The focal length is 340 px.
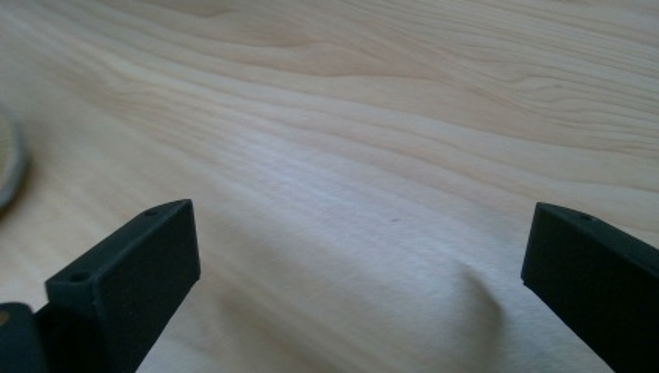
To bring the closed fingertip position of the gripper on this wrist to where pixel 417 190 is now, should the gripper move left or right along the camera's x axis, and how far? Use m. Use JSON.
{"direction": "right", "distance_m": 0.031}

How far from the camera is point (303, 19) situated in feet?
0.717

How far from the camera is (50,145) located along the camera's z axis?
169 millimetres

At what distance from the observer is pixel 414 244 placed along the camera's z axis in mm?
141

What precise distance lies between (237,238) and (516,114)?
0.506 ft

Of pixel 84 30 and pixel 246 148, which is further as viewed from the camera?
pixel 84 30

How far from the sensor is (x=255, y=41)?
0.209 m

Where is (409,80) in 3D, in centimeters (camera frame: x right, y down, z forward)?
(4.5, -6.0, 19.0)

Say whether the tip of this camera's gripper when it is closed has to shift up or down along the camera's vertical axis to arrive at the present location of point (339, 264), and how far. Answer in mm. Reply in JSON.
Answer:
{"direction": "down", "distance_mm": 25}

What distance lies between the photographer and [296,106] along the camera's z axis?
18.0 centimetres

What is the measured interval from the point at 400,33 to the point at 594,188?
0.137 metres

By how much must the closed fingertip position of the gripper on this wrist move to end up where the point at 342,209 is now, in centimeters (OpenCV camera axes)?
(-0.3, 0.3, 3.6)

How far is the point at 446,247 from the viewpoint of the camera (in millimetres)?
140

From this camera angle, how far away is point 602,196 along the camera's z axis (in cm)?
15.1

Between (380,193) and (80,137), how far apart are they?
15.4 centimetres

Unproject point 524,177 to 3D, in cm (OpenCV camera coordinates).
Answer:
(9.1, -0.4, 15.7)

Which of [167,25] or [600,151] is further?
[167,25]

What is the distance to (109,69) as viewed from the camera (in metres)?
0.197

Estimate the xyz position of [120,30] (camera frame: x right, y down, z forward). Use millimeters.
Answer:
(-135, -101, 217)

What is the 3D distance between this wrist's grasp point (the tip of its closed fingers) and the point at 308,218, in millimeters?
39

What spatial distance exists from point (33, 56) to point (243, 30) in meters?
0.127

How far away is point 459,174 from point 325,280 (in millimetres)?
80

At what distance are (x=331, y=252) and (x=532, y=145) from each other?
4.49 inches

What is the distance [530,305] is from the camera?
128 mm
